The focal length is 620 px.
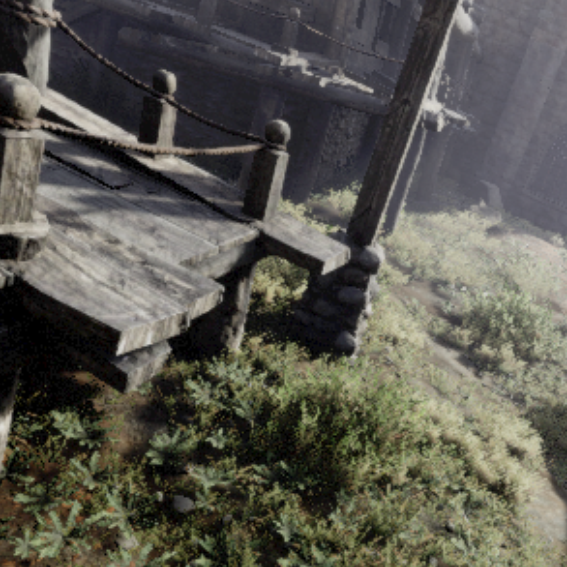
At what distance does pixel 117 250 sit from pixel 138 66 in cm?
1105

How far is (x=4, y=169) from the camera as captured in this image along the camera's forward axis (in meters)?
3.07

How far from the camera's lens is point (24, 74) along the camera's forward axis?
575cm

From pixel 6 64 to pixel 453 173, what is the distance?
62.4 ft

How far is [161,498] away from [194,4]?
11.7 m

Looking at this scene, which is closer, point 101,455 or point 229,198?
point 101,455

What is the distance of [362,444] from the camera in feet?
15.3

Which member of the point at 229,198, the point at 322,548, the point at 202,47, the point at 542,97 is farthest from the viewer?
the point at 542,97

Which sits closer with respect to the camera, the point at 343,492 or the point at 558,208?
the point at 343,492

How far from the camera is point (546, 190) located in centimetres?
3050

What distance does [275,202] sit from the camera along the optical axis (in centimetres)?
520

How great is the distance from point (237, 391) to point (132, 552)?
56.9 inches

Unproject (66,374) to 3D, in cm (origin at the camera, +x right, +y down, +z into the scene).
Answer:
(-150, 64, 495)

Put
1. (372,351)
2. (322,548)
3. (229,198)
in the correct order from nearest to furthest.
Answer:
(322,548), (229,198), (372,351)

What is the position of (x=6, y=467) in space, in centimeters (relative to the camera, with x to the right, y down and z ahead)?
(-149, 102, 394)

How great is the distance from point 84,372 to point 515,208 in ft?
65.8

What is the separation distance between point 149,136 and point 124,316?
2.86m

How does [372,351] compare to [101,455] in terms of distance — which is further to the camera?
[372,351]

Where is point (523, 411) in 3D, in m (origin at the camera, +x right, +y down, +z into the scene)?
(3.16, 1.68, 7.73)

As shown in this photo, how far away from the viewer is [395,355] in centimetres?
689

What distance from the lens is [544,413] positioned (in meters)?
7.72

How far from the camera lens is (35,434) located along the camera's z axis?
14.2 ft

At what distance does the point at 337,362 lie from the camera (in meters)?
6.21
